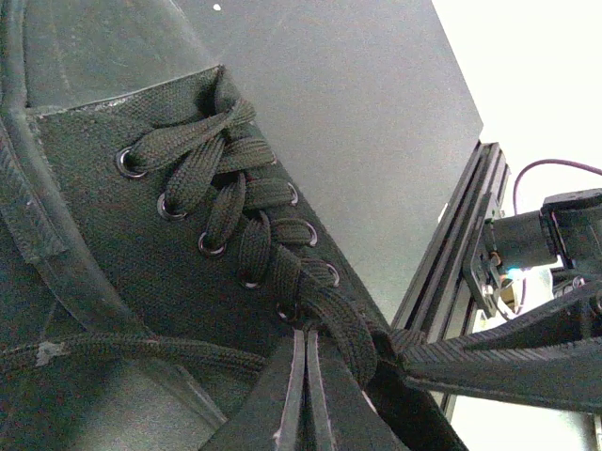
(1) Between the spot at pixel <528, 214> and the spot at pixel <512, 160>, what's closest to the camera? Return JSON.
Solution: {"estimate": "spot at pixel <528, 214>"}
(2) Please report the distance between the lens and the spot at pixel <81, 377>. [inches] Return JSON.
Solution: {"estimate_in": 4.5}
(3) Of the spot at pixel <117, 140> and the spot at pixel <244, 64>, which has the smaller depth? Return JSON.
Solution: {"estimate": "spot at pixel <117, 140>"}
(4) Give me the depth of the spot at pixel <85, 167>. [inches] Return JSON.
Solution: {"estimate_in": 3.9}
